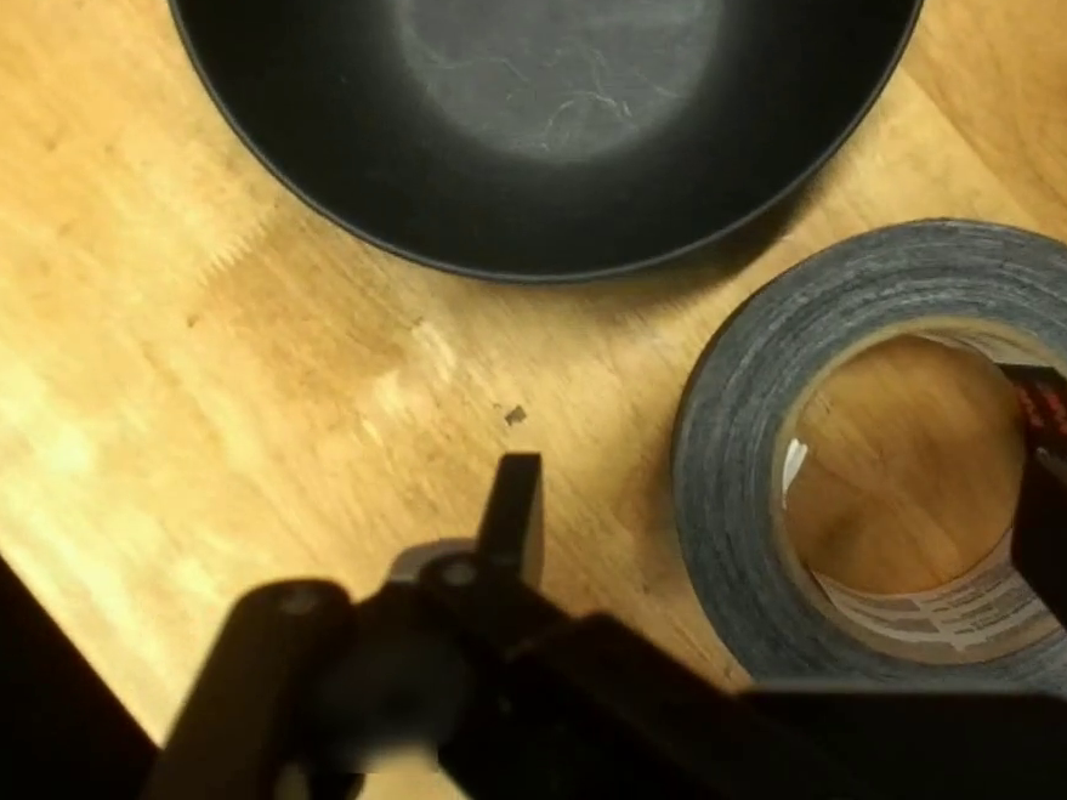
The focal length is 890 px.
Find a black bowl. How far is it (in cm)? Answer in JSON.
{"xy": [541, 97], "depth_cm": 25.6}
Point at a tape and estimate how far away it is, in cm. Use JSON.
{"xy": [972, 285], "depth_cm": 20.8}
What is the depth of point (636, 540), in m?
0.262
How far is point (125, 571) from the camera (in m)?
0.272
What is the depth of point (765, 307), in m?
0.212
